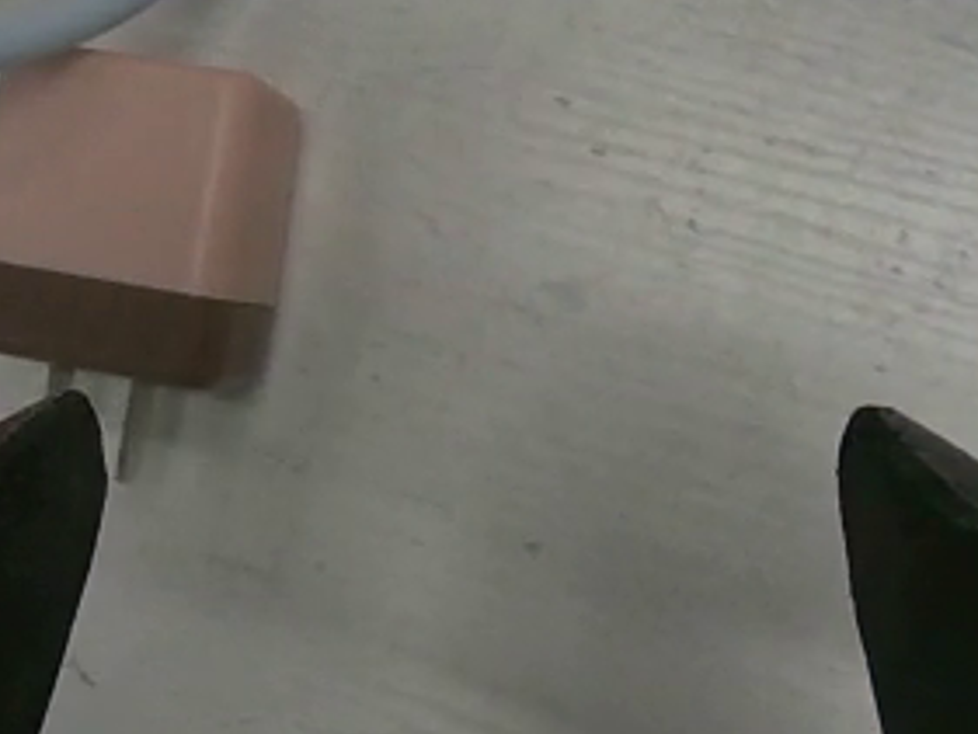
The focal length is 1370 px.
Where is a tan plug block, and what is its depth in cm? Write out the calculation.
Location: (130, 189)
Endpoints: (102, 370), (153, 61)
Apparent span = √((153 - 102)² + (370 - 61)²) = 313 px
Physical span ≈ 4.4 cm
Depth = focal length × physical span / apparent span = 1370 × 4.4 / 313 = 19.3 cm
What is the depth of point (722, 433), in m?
0.204
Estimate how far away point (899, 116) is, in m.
0.202
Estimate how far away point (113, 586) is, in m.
0.214
